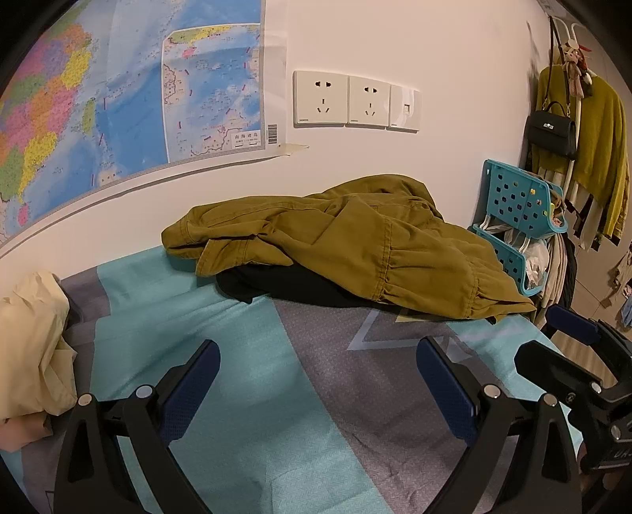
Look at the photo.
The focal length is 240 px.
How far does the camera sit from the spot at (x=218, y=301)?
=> around 0.276 m
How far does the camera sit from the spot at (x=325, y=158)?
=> around 0.376 m
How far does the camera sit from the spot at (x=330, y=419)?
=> around 0.169 m
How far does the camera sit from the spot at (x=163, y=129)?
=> around 0.241 m
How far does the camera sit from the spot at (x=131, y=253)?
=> around 0.300 m
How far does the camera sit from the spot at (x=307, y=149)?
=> around 0.357 m
